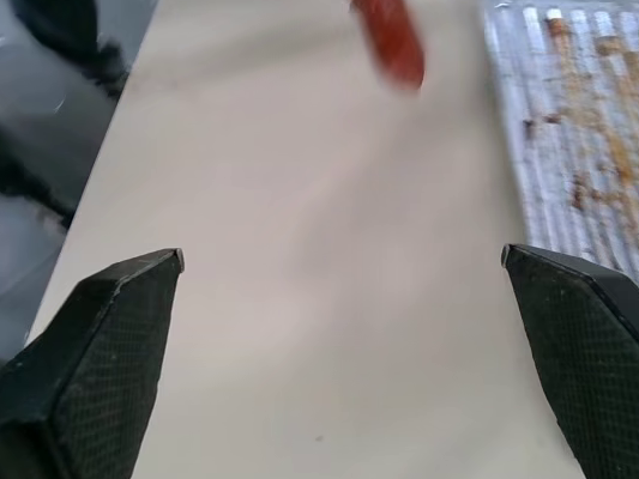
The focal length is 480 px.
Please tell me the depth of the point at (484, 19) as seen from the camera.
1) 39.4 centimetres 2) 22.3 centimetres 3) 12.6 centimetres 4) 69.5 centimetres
2)

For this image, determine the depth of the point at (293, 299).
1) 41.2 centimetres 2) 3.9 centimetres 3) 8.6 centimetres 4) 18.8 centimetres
4)

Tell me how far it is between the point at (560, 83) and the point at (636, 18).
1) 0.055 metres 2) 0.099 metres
1)

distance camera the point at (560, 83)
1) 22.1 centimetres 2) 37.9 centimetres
1)

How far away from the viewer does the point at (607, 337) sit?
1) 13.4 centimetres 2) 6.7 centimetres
2)

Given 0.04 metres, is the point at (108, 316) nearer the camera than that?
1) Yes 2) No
2)

